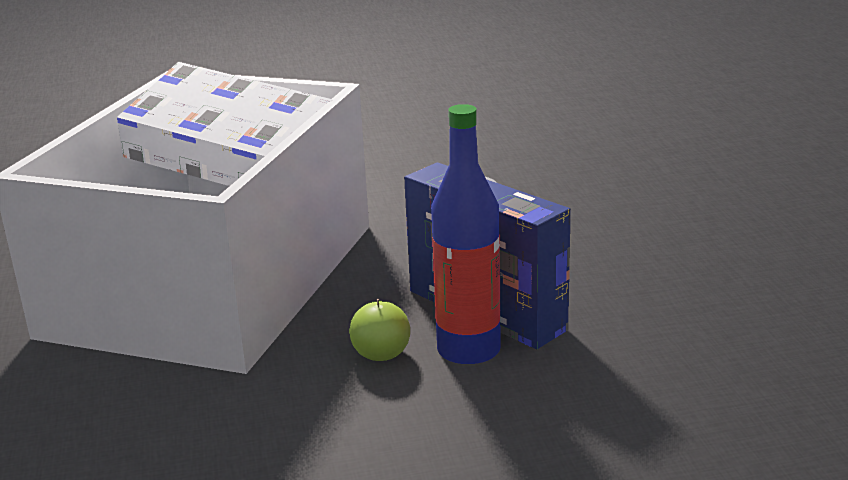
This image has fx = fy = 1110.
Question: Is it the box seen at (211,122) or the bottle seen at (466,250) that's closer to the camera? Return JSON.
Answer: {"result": "bottle"}

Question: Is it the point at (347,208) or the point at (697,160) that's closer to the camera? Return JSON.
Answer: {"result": "point at (347,208)"}

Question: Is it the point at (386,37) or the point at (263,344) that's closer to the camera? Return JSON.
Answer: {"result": "point at (263,344)"}

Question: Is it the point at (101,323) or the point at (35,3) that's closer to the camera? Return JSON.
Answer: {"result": "point at (101,323)"}

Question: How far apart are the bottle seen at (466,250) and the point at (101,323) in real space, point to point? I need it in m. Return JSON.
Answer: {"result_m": 0.46}

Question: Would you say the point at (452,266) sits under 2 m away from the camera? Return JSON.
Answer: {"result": true}

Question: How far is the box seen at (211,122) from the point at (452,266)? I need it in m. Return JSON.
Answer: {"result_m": 0.40}

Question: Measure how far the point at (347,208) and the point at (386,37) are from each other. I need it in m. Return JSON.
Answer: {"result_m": 1.04}

